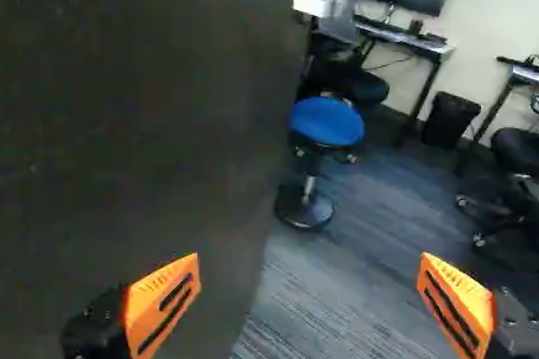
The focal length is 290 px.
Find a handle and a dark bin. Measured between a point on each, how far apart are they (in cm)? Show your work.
Handle: pixel (320, 4), depth ≈ 42.1 cm
Dark bin: pixel (450, 117), depth ≈ 242.5 cm
Offset in the image plane ≈ 125.1 cm
Depth offset = 242.5 − 42.1 = 200.4 cm
Total distance = √(offset in the image plane² + depth offset²) = √(125.1² + 200.4²) = 236.2 cm
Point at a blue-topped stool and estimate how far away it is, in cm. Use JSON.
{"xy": [327, 120], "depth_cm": 120.2}
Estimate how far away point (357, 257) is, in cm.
139.4
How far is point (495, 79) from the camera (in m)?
2.319
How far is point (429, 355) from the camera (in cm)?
108.7
